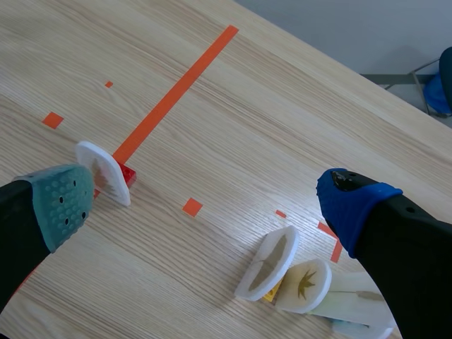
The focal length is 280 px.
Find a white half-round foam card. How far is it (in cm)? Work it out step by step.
Location: (272, 260)
Edge pixels: (250, 300), (291, 226)
Span in pixels = sqrt((291 - 250)**2 + (300 - 226)**2) = 85 px
True span ~ 8.8 cm
Distance from the camera = focal length * true span / span in pixels = 280 * 8.8 / 85 = 29.0 cm
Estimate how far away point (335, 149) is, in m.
0.447
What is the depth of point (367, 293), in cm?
26.2
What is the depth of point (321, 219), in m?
0.393
